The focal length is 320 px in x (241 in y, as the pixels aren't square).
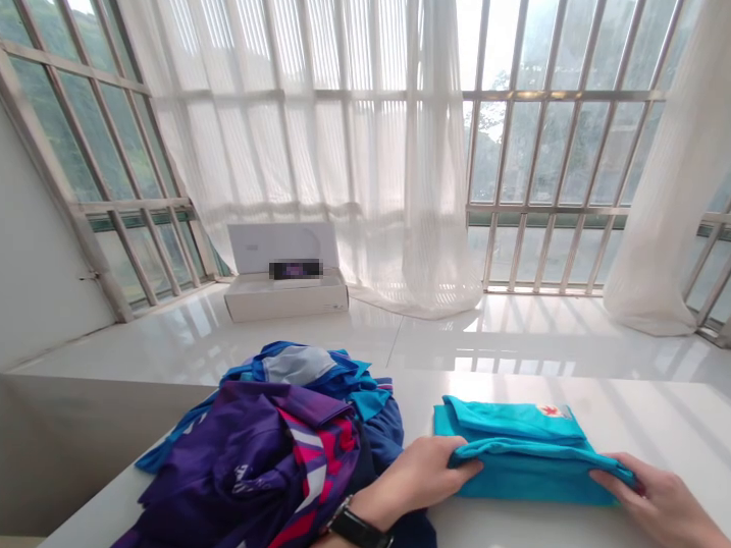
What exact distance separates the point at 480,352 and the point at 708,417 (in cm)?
97.6

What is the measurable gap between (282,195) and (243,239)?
0.24 m

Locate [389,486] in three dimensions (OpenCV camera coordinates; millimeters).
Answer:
(23, 274, 292)

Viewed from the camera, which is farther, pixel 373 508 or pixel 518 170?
pixel 518 170

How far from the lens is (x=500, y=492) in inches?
12.47

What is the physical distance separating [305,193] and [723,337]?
140.3cm

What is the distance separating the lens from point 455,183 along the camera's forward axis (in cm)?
98.3

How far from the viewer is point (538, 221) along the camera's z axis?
1.04 metres

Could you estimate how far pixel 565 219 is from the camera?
102.4 cm

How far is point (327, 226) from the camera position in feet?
3.88

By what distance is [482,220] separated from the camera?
110.1 centimetres

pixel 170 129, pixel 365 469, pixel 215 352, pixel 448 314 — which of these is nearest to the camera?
pixel 365 469

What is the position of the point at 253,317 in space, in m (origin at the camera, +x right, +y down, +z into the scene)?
(-0.345, 0.187, 1.087)

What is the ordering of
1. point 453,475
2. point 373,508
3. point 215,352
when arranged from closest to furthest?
point 373,508 → point 453,475 → point 215,352

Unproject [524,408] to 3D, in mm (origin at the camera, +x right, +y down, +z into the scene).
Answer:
(241, 272, 430)

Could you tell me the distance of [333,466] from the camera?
33.9cm

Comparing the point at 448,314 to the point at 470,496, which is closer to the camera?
the point at 470,496

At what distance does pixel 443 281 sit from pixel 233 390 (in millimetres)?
808

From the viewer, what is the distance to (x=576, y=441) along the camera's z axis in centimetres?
36.7

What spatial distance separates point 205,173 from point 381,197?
601 mm

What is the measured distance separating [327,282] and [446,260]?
431 millimetres

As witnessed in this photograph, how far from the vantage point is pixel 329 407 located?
0.37m
